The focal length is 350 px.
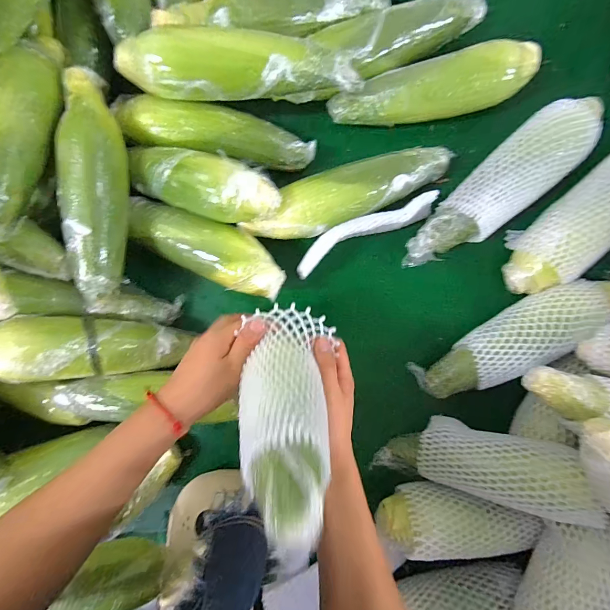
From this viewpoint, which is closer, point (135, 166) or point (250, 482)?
point (250, 482)

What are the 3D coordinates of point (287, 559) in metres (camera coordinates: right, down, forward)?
(-0.021, 0.318, 0.437)

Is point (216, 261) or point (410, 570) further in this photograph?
point (410, 570)

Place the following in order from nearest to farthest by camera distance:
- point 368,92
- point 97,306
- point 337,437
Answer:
point 337,437, point 97,306, point 368,92

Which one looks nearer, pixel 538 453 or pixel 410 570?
pixel 538 453

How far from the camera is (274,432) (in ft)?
0.78

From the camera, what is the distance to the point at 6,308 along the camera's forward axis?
0.31 m

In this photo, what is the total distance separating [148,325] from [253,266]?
143 mm

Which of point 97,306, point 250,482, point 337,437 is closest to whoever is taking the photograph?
point 250,482

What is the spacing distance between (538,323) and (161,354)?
1.398 feet

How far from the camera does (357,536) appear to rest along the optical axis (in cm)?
29.7

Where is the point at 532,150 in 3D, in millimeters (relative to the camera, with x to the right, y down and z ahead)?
(251, -170, 386)

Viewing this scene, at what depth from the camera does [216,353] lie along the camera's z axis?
328 millimetres

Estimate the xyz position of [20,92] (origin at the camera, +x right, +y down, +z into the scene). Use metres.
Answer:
(-0.276, -0.206, 0.340)

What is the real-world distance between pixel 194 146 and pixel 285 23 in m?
0.17

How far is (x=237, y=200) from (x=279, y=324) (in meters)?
0.14

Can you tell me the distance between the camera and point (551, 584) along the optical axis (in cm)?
35.0

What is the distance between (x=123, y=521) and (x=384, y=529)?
298 millimetres

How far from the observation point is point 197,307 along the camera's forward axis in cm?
44.6

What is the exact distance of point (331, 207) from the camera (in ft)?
1.30

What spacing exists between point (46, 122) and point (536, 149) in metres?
0.52

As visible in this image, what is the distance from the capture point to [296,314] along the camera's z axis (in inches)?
13.59

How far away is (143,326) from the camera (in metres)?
0.40
